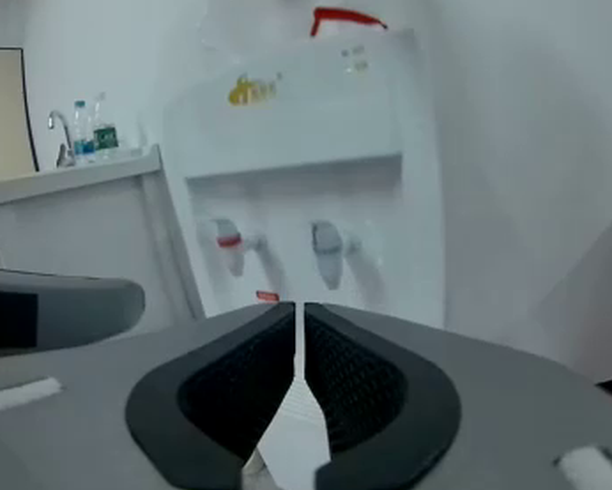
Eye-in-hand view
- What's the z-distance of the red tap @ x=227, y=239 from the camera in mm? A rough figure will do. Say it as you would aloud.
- Two hundred sixty-eight millimetres.
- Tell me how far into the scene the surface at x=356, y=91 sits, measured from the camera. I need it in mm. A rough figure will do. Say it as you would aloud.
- One hundred seventy-two millimetres.
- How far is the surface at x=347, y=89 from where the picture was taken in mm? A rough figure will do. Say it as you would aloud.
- One hundred seventy-four millimetres.
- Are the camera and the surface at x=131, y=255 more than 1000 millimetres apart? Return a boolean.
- False
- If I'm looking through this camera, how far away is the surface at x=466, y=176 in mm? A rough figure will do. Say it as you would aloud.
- Four hundred eleven millimetres.
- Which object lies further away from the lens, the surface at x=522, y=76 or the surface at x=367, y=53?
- The surface at x=522, y=76.
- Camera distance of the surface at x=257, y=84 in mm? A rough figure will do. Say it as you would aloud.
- Two hundred one millimetres.
